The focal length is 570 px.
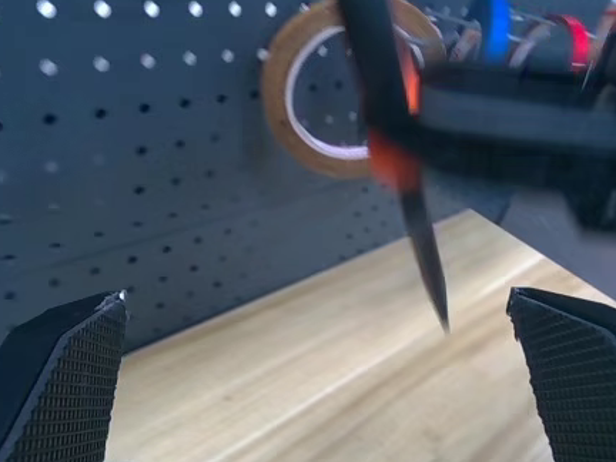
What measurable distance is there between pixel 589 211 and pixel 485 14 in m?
0.30

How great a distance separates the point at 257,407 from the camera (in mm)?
361

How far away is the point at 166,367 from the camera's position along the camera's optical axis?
0.37m

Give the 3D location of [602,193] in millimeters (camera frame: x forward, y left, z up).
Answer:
(137, -69, 9)

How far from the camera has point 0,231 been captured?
0.25 metres

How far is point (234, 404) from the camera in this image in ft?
1.18

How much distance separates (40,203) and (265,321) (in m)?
0.21

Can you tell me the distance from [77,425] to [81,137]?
0.668 feet

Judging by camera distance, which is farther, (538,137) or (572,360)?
(538,137)

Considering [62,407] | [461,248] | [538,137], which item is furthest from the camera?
[461,248]

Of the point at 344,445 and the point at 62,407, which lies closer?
the point at 62,407

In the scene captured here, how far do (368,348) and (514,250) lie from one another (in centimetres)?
25.2

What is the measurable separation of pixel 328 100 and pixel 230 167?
0.08 metres

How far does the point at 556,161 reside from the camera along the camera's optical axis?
13.2 cm

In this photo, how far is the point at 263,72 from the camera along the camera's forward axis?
1.000 feet

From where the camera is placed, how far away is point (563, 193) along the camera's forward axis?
138 millimetres

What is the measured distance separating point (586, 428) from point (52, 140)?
0.761 ft

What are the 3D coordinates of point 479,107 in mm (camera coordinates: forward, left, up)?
(138, -41, 29)

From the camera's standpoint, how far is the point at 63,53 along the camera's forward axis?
22.6 centimetres

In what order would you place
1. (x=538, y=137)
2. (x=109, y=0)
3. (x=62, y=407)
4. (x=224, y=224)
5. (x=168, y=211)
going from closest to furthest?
1. (x=62, y=407)
2. (x=538, y=137)
3. (x=109, y=0)
4. (x=168, y=211)
5. (x=224, y=224)

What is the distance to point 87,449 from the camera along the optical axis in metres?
0.08

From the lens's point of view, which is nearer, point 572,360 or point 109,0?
point 572,360

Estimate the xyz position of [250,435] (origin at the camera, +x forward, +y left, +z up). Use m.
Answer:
(0.344, 0.036, -0.128)
